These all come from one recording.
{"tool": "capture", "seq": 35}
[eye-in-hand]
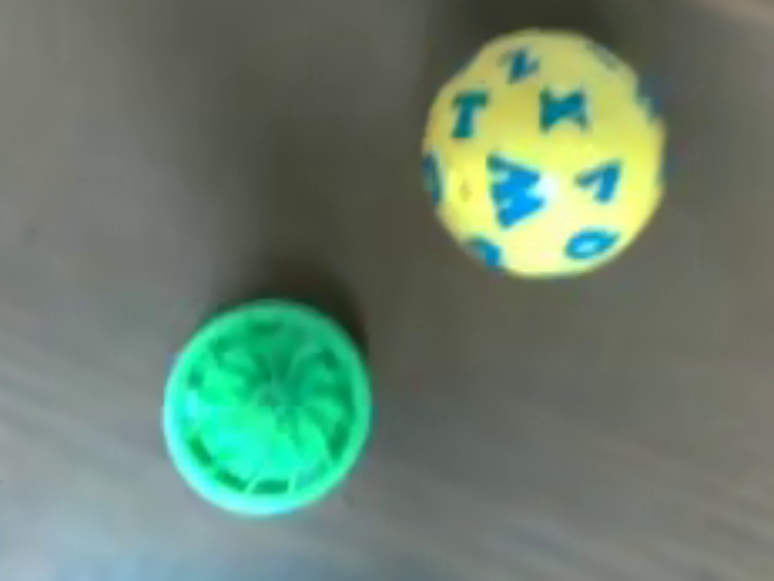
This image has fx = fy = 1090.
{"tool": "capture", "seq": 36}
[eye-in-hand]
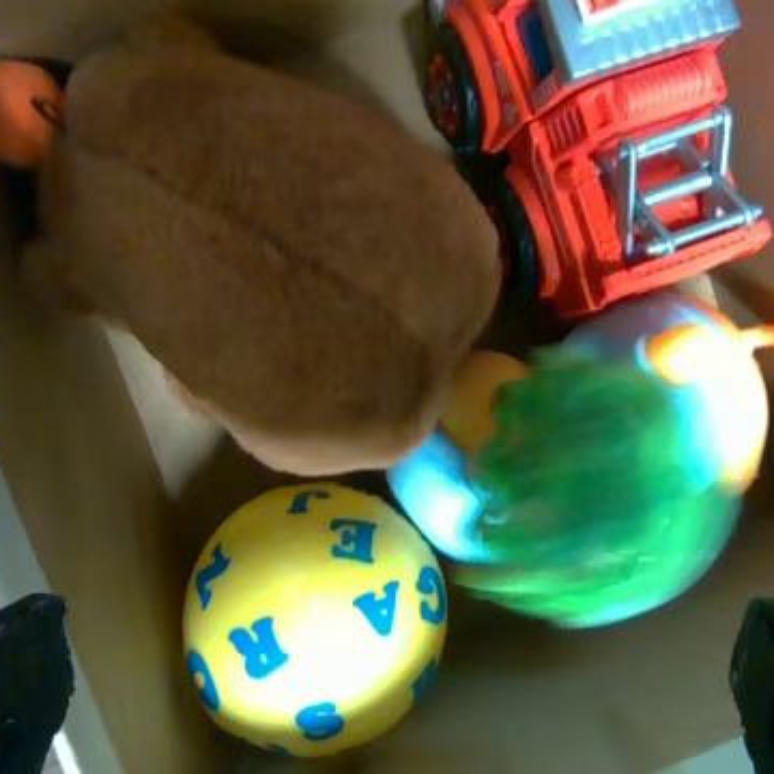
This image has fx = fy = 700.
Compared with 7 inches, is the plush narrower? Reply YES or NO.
YES
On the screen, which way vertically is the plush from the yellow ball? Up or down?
Up
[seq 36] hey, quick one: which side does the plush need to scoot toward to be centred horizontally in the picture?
Right
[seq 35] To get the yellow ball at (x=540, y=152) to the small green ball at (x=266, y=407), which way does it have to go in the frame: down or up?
Down
